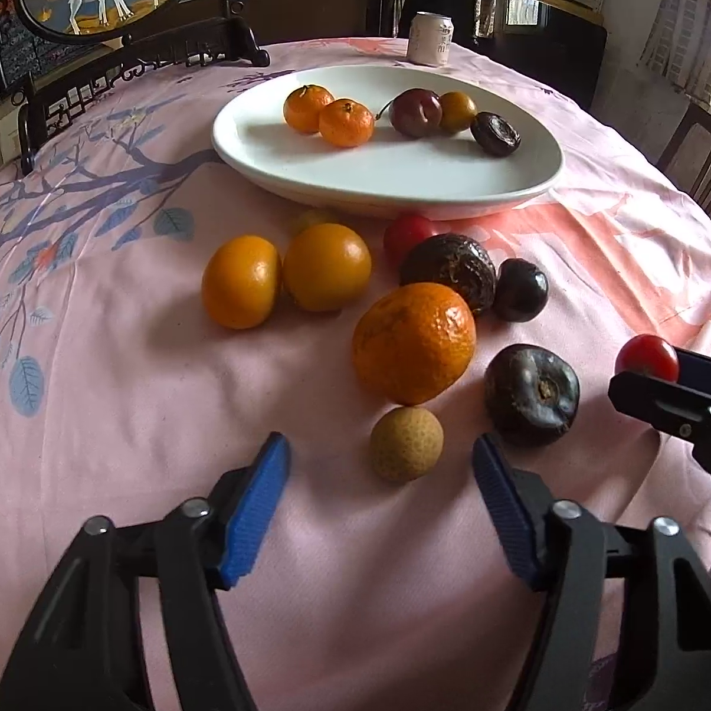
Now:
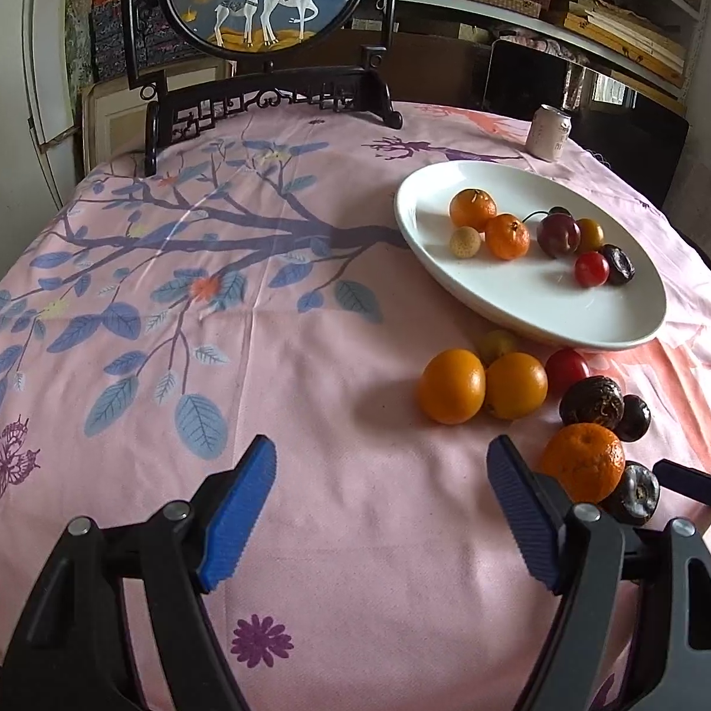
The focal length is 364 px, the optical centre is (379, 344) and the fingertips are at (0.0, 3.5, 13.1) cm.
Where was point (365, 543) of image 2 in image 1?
[154, 486]
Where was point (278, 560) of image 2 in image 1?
[80, 512]
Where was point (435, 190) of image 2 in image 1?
[272, 102]
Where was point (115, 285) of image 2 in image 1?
out of view
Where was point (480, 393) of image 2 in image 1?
[269, 282]
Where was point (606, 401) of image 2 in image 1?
[455, 262]
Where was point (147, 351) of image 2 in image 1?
out of view
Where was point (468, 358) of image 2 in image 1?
[254, 245]
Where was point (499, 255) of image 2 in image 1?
[337, 143]
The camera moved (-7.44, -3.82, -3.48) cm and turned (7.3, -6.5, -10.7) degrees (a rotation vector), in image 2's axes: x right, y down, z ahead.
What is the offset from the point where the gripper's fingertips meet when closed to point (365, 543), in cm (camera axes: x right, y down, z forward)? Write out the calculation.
In image 1: (154, 486)
Lens distortion: too large to triangulate
Depth by eye ≈ 14.5 cm
Right of the camera ≈ -0.6 cm
Down from the camera ≈ 8.9 cm
From the fingertips = (right, down, depth) - fingertips = (-0.6, 8.9, 14.5) - (0.0, 3.5, 13.1) = (-0.6, 5.4, 1.4) cm
Would the fingertips close on that exact spot? no
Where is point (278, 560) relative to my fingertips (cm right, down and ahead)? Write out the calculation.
In image 1: (80, 512)
Lens distortion: too large to triangulate
Depth by eye ≈ 13.4 cm
Right of the camera ≈ -4.4 cm
Down from the camera ≈ 9.5 cm
From the fingertips = (right, down, depth) - fingertips = (-4.4, 9.5, 13.4) - (0.0, 3.5, 13.1) = (-4.4, 6.0, 0.3) cm
Would the fingertips close on that exact spot? no
